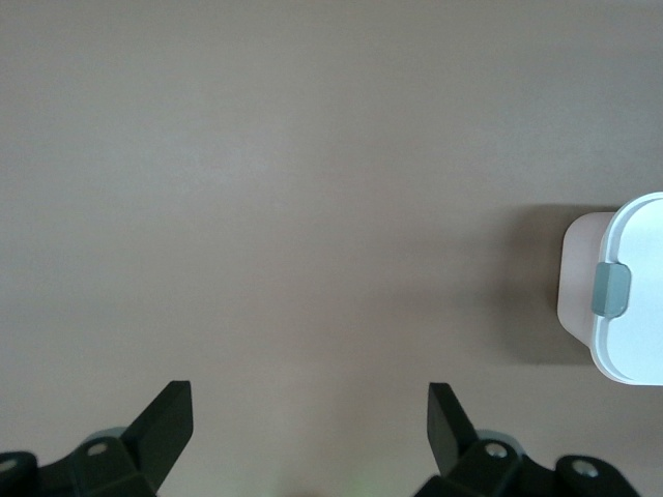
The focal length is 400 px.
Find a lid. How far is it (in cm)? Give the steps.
Location: (627, 304)
Opposite edges: (626, 204), (626, 382)
Size in the image = 382 − 204 = 178 px
Physical size ≈ 22.6 cm
Distance from the camera = focal length × physical size / size in the image = 400 × 22.6 / 178 = 50.8 cm
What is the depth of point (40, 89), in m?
0.597
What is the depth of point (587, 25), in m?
0.583
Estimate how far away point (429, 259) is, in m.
0.635
